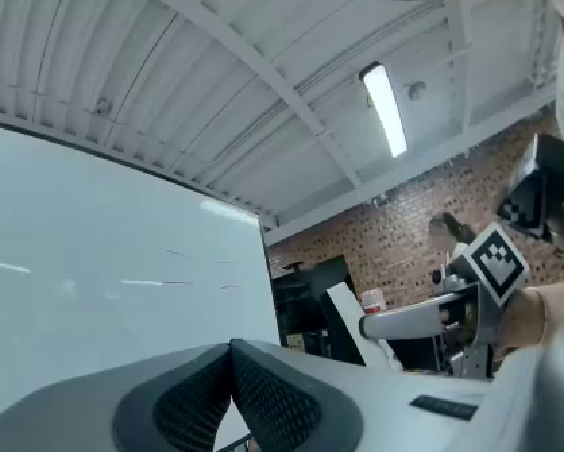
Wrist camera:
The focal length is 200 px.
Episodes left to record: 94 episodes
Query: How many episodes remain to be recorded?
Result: There are 94 episodes left to record.
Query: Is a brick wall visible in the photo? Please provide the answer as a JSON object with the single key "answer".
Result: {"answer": "yes"}
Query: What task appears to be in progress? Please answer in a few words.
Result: Possibly working at a whiteboard
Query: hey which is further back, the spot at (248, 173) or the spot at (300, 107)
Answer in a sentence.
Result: Of the spot at (248, 173) and the spot at (300, 107), the one with the larger depth is the spot at (248, 173).
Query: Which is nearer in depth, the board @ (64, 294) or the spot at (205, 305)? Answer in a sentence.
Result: In the depth comparison of the board @ (64, 294) and the spot at (205, 305), the closer one is the board @ (64, 294).
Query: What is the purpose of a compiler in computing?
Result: A compiler translates source code written in a programming language into another form, typically machine code that a computer can execute.
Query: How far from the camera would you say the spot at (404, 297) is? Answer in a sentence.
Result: The estimated depth of the spot at (404, 297) from the camera is 2.2 metres.
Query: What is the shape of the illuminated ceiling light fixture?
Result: The light fixture is a long, narrow rectangle.
